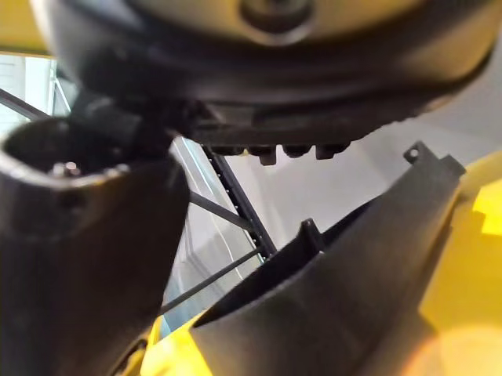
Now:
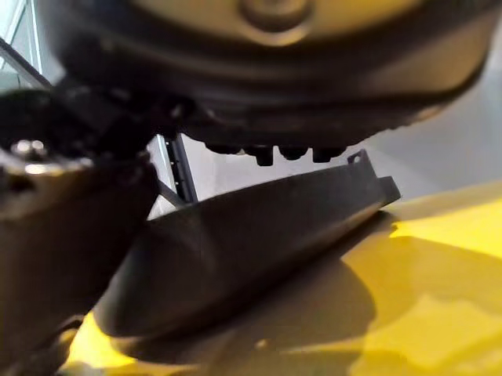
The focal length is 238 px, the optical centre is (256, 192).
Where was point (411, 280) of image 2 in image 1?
out of view
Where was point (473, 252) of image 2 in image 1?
out of view
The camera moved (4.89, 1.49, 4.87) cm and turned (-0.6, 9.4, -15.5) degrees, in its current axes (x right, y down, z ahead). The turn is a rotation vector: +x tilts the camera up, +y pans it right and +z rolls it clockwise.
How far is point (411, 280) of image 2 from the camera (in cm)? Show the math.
Match in image 1: out of view, so can't triangulate
Depth ≈ 7.1 cm
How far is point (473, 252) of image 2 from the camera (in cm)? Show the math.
Match in image 1: out of view, so can't triangulate
Depth ≈ 7.8 cm
